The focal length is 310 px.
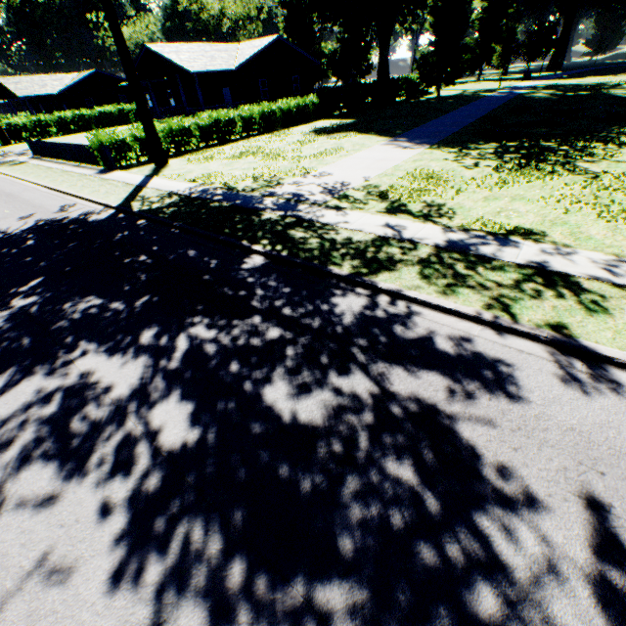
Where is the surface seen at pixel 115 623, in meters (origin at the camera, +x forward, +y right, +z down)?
(2.58, -1.62, 2.56)

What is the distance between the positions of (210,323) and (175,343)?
2.29 ft

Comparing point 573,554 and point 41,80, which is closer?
point 573,554

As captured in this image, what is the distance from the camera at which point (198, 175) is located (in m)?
15.5

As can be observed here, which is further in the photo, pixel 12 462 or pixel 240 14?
pixel 240 14

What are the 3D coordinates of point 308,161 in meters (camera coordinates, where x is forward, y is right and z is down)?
(15.77, -0.22, -7.62)

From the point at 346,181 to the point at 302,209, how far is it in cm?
353

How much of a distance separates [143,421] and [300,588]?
276cm

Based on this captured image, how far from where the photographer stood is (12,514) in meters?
3.34

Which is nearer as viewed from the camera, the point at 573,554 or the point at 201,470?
the point at 573,554

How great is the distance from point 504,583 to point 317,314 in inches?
161

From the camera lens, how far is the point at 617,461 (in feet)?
10.7

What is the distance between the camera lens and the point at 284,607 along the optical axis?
2.56m

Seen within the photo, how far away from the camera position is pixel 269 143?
21109 millimetres

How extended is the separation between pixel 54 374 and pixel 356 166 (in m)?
13.3

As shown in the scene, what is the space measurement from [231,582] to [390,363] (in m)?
3.08

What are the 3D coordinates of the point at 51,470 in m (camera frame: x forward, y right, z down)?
(3.70, -3.09, 1.86)

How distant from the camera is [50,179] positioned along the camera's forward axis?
17359 mm

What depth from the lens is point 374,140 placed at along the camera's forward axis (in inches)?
746

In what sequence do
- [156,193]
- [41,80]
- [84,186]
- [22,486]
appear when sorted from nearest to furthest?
1. [22,486]
2. [156,193]
3. [84,186]
4. [41,80]

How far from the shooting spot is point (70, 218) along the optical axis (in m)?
11.6

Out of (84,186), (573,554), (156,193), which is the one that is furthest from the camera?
(84,186)

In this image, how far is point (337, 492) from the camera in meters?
3.23
